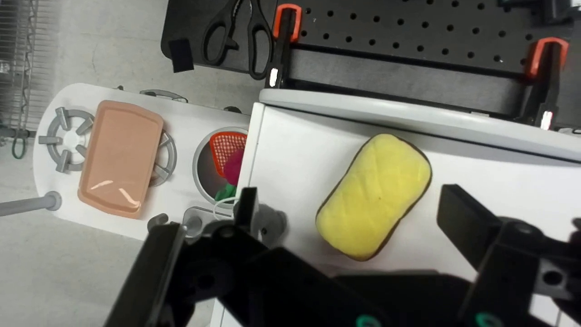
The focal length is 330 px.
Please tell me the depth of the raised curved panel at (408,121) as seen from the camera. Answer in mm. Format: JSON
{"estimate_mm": 210}

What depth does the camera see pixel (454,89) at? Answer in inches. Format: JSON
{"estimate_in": 14.4}

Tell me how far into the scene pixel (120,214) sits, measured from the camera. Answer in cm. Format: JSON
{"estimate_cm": 66.4}

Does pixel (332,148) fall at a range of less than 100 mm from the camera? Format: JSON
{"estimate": false}

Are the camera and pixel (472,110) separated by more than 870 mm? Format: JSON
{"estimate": false}

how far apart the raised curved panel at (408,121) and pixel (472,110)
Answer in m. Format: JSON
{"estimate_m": 0.207}

